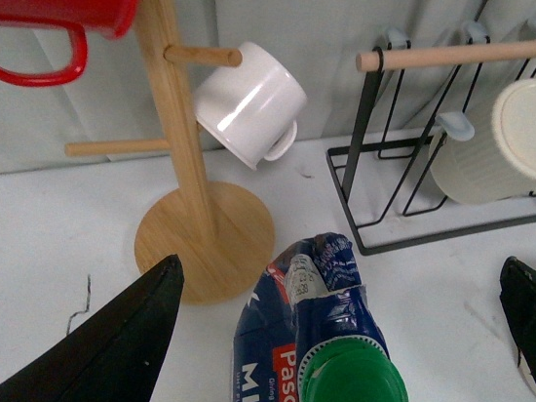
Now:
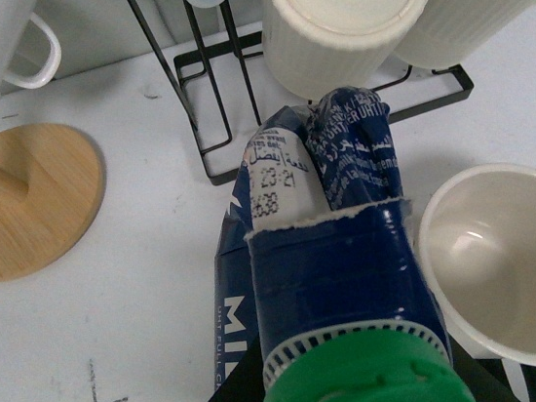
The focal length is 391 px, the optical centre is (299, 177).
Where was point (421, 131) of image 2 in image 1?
[521, 238]
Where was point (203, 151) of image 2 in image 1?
[356, 227]
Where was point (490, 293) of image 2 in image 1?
out of view
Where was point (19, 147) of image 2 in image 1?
[209, 199]
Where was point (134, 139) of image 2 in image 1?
[295, 207]
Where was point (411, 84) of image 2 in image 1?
[512, 201]
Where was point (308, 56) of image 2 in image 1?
[503, 178]
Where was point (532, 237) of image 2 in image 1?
out of view
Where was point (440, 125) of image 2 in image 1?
[535, 236]
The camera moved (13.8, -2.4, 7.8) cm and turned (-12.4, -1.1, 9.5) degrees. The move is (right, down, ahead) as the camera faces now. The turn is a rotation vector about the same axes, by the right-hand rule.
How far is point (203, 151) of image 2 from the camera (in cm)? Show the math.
Match in image 1: (356, 227)
Lens distortion: small
Without the rotation = (356, 227) rotated by (12.4, 1.1, -9.5) degrees = (364, 132)
Parallax in x = 364 - 203 = 161 px
Pixels from centre = 364 - 299 = 65 px
Depth = (focal length * move right - pixels from centre * move ahead) / parallax = (391 * 13.8 - 65 * 7.8) / 161 = (5395.8 - 507) / 161 = 4888.8 / 161 = 30.4 cm
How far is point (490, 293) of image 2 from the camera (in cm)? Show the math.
Match in image 1: out of view, so can't triangulate
Depth: about 24.9 cm
